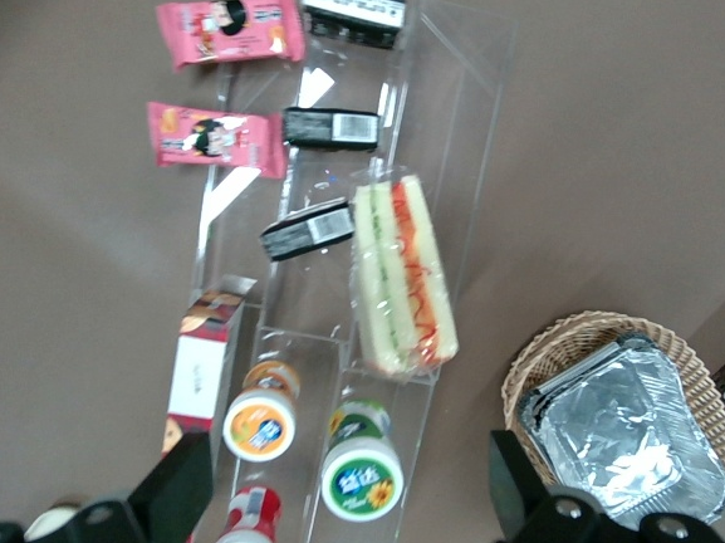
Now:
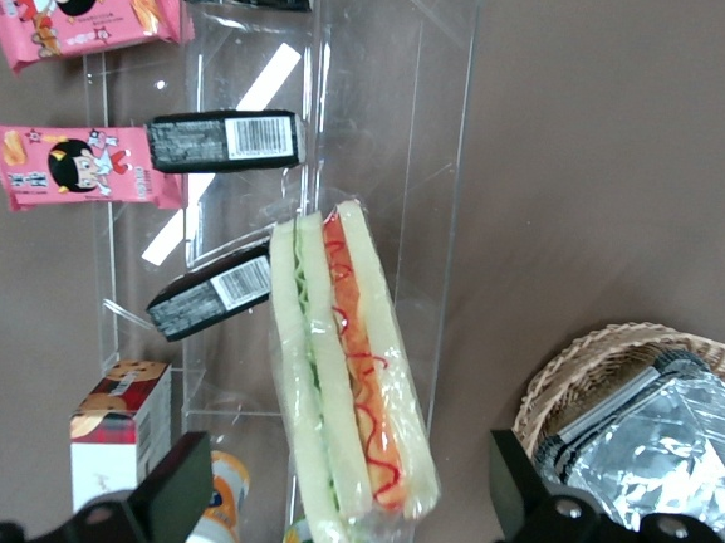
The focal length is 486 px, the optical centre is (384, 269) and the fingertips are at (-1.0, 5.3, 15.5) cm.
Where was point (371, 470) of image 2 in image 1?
[417, 329]
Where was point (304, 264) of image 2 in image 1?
[379, 211]
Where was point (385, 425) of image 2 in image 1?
[427, 304]
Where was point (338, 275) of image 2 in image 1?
[401, 219]
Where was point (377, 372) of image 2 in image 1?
[424, 276]
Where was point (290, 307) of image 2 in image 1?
[369, 234]
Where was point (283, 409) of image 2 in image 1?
[361, 295]
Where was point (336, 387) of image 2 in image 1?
[397, 282]
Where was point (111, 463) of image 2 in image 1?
[206, 355]
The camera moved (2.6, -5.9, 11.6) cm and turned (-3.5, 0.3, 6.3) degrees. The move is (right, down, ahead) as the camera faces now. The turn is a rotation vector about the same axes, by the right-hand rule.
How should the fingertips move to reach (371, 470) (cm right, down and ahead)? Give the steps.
Match in image 1: (417, 329)
Lens distortion: small
Without the rotation = (417, 329) rotated by (3.5, -0.3, -6.3) degrees = (419, 295)
Disparity in y = 295 - 470 = -175 px
Pixels from centre = 295 - 269 = 26 px
Depth = (focal length * move down - pixels from centre * move ahead) / disparity = (486 * (-5.9) - 26 * 11.6) / (-175) = (-2867.4 - 301.6) / (-175) = -3169 / (-175) = 18.1 cm
Right of the camera = (x - centre x) * depth / focal length = (371 - 384) * 18.1 / 486 = -0.5 cm
Down from the camera = (y - centre y) * depth / focal length = (470 - 269) * 18.1 / 486 = 7.5 cm
From the fingertips = (right, down, depth) - fingertips = (-0.5, 7.5, 18.1) - (-1.0, 5.3, 15.5) = (0.5, 2.2, 2.6) cm
Between the fingers? no
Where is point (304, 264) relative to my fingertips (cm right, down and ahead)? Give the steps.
Match in image 1: (379, 211)
Lens distortion: small
Without the rotation = (379, 211) rotated by (3.5, -0.3, -6.3) degrees = (368, 182)
Disparity in y = 182 - 264 = -82 px
Pixels from centre = 182 - 269 = -87 px
Depth = (focal length * move down - pixels from centre * move ahead) / disparity = (486 * (-5.9) - (-87) * 11.6) / (-82) = (-2867.4 - (-1009.2)) / (-82) = -1858.2 / (-82) = 22.7 cm
Right of the camera = (x - centre x) * depth / focal length = (304 - 384) * 22.7 / 486 = -3.7 cm
Down from the camera = (y - centre y) * depth / focal length = (264 - 269) * 22.7 / 486 = -0.2 cm
From the fingertips = (right, down, depth) - fingertips = (-3.7, -0.2, 22.7) - (-1.0, 5.3, 15.5) = (-2.7, -5.5, 7.2) cm
Between the fingers? no
